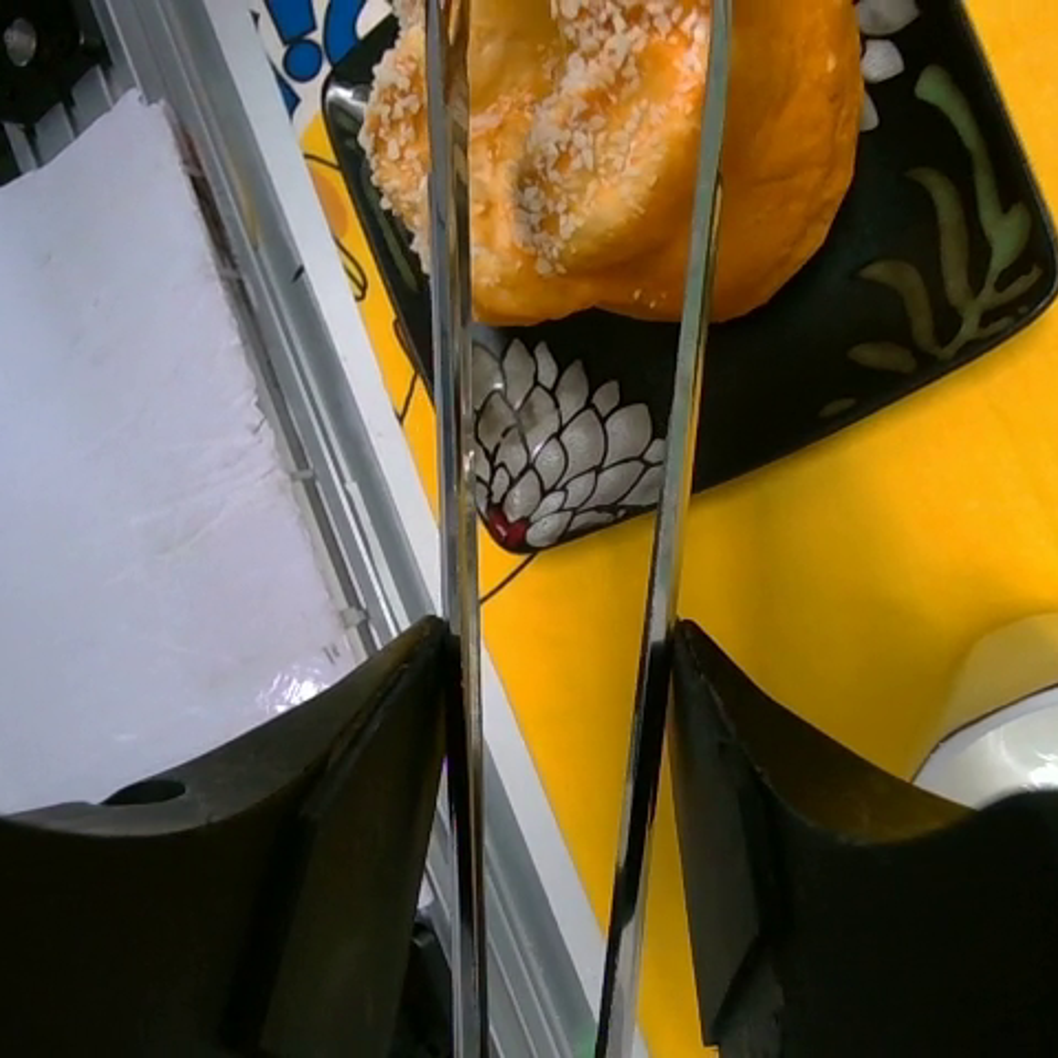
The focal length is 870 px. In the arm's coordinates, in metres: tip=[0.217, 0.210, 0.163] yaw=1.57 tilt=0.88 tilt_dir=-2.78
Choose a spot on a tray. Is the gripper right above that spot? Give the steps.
Tray: pixel (940, 263)
Spot straight below the gripper: (752, 563)
Error right in the image: about 0.055 m
Error up in the image: about 0.088 m
Image right, in the arm's axes = (cos(yaw), sin(yaw)) = (cos(1.57), sin(1.57)) = (0.001, 1.000)
Image up, in the arm's axes = (-sin(yaw), cos(yaw)) = (-1.000, 0.001)
Move = error right * image right + error up * image up = 0.055 * (0.001, 1.000) + 0.088 * (-1.000, 0.001) = (-0.088, 0.055) m
Goal = tip + move = (0.217, 0.210) + (-0.088, 0.055) = (0.129, 0.265) m
Length of the move = sqrt((-0.088)^2 + 0.055^2) = 0.104 m
Lined up (within 0.02 m)? 0.104 >= 0.02, so no
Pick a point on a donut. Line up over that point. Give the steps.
Donut: pixel (583, 87)
Spot straight below the gripper: (752, 563)
Error right in the image: about -0.016 m
Error up in the image: about 0.112 m
Image right, in the arm's axes = (cos(yaw), sin(yaw)) = (cos(1.57), sin(1.57)) = (0.001, 1.000)
Image up, in the arm's axes = (-sin(yaw), cos(yaw)) = (-1.000, 0.001)
Move = error right * image right + error up * image up = -0.016 * (0.001, 1.000) + 0.112 * (-1.000, 0.001) = (-0.112, -0.016) m
Goal = tip + move = (0.217, 0.210) + (-0.112, -0.016) = (0.105, 0.194) m
Length of the move = sqrt((-0.112)^2 + (-0.016)^2) = 0.113 m
Already lined up (within 0.02 m)? 0.113 >= 0.02, so no
